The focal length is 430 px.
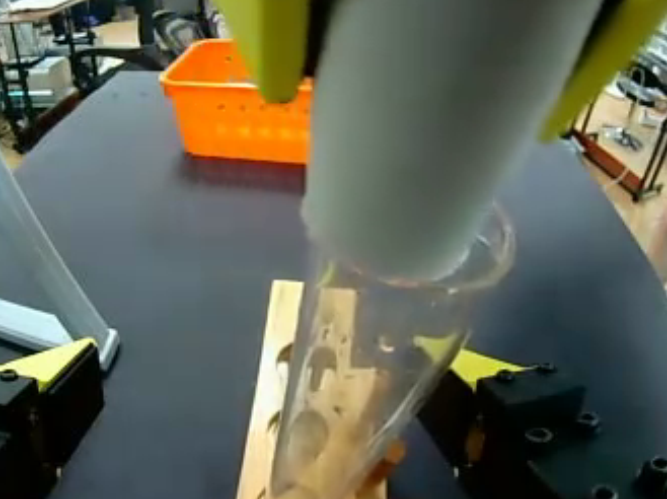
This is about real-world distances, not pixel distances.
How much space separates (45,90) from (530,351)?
2563mm

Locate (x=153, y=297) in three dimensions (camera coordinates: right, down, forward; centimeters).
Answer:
(-12.7, 3.7, 28.7)

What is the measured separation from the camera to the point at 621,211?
6.014ft

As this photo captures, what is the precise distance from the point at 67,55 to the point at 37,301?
253.8 cm

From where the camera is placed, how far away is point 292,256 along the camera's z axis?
13.18 inches

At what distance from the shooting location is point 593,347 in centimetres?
28.8

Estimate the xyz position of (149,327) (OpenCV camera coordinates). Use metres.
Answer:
(-0.121, 0.055, 0.267)

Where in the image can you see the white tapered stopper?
(449, 106)

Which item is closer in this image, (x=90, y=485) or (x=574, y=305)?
(x=90, y=485)

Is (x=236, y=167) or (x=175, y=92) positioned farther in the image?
(x=236, y=167)

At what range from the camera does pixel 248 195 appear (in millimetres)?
386

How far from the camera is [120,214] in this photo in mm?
346

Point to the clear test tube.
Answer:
[367, 370]

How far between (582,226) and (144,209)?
43.6 cm

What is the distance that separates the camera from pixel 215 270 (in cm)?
31.4

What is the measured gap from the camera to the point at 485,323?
0.991ft

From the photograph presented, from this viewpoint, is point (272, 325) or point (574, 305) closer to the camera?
point (272, 325)

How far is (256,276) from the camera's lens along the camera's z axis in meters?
0.315

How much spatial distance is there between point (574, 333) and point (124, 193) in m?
0.412
